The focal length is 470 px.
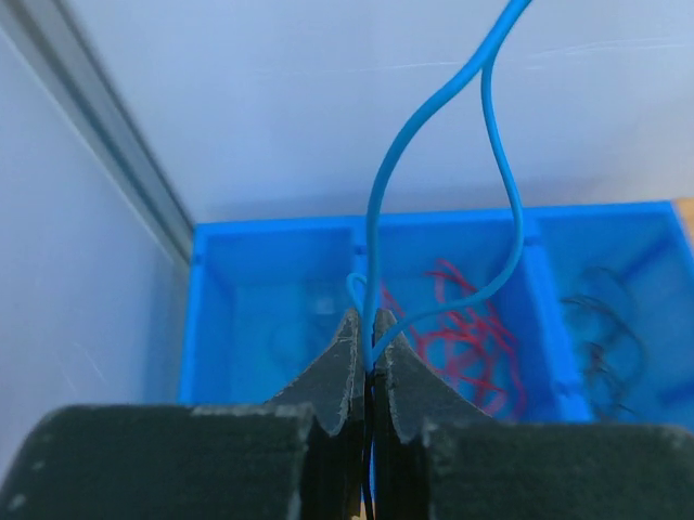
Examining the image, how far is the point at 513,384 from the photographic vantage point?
0.45m

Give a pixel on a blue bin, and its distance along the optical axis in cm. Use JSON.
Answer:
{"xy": [274, 232], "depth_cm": 43.4}

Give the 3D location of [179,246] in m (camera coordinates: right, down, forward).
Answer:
(-0.167, -0.014, 0.479)

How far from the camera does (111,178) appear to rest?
0.37 meters

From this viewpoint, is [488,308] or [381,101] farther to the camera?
[488,308]

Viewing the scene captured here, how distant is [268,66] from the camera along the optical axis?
0.34m

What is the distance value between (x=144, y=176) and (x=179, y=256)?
0.11 metres

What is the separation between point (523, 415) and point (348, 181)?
0.28m

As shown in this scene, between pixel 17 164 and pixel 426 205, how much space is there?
373 millimetres

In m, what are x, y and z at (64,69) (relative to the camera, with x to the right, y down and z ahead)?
(-0.177, -0.119, 0.303)

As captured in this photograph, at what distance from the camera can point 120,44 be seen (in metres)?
0.32

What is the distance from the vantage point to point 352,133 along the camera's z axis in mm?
414

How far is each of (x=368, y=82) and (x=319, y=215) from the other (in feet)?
0.59

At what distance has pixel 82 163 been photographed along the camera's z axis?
33.0cm

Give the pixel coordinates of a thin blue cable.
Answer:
(392, 163)

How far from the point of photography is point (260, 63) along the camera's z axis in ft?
1.12

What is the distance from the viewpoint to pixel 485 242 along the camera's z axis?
0.46m

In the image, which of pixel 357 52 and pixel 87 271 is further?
pixel 357 52

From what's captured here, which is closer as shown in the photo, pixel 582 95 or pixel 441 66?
pixel 441 66
